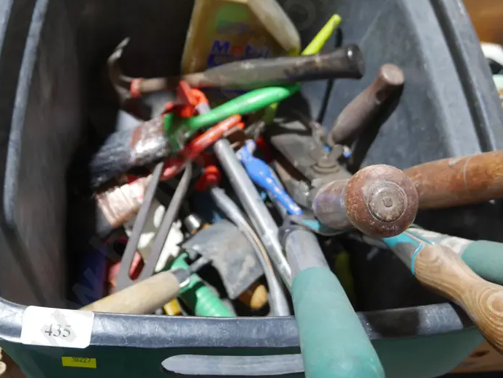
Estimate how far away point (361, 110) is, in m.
0.64
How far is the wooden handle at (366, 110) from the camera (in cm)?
65.6
